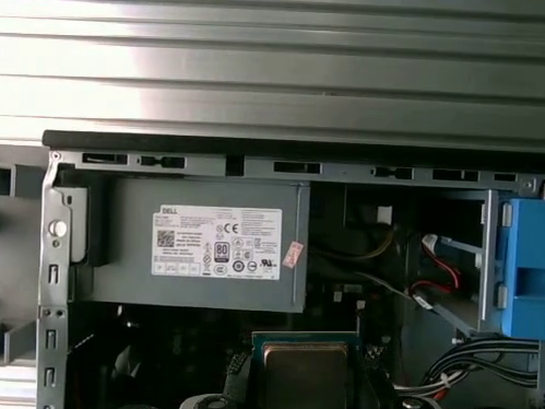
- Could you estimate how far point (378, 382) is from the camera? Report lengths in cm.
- 12.9 cm
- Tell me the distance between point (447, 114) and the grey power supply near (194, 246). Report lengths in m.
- 0.284 m
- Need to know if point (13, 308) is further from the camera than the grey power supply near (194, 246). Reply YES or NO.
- YES
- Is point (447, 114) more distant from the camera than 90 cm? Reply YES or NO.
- NO
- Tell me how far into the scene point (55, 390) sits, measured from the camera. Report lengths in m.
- 0.251 m
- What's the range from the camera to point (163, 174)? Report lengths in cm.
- 25.5 cm
